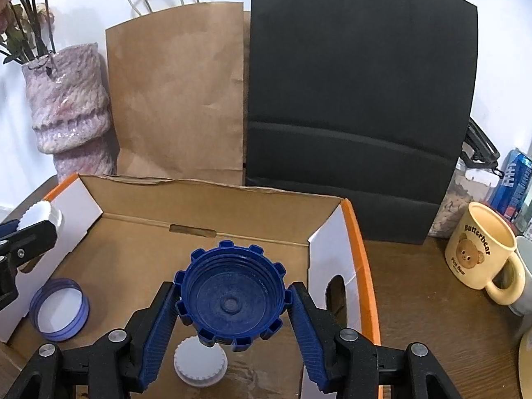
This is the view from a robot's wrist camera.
Quick one: the large blue notched cap at (233, 295) narrower than 64 millimeters? Return a boolean. true
In the image, is the small white ribbed cap at (200, 361) up or down from the large blue notched cap at (233, 295)? down
